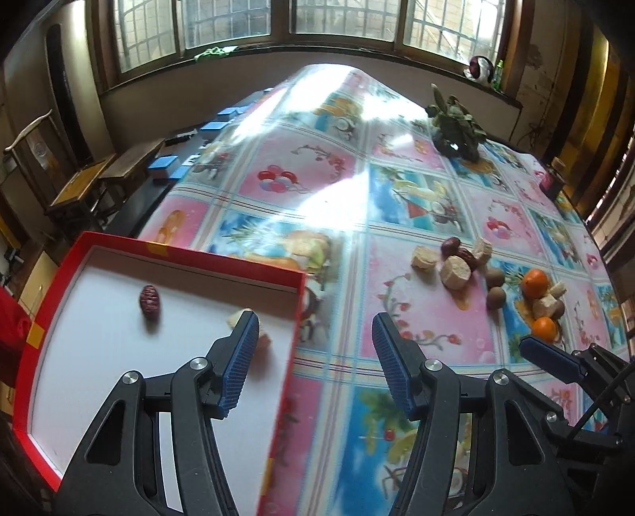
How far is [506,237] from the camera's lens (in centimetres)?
25.0

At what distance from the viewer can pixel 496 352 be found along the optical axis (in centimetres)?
16.4

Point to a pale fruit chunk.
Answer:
(262, 337)

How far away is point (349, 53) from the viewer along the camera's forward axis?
86.1 centimetres

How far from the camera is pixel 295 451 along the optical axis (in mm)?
124

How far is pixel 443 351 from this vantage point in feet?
0.55

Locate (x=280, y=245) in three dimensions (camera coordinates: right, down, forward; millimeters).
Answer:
(-32, -14, 230)

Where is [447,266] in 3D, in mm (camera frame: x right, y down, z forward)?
(123, 6, 203)

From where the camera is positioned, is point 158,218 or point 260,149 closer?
point 158,218

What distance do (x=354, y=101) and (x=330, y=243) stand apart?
1.034 ft

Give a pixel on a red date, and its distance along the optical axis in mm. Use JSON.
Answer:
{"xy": [150, 301], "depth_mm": 158}

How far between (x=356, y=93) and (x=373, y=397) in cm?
48.2

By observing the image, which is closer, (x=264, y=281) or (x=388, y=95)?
(x=264, y=281)

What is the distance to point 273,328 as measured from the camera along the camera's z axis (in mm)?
173

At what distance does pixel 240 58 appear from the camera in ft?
2.94

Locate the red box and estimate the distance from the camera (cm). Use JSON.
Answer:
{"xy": [191, 254], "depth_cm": 18.0}

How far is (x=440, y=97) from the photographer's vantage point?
13.57 inches

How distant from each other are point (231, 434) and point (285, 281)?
118mm

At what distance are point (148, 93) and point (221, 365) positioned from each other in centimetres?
173.2

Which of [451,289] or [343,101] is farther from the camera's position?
[343,101]
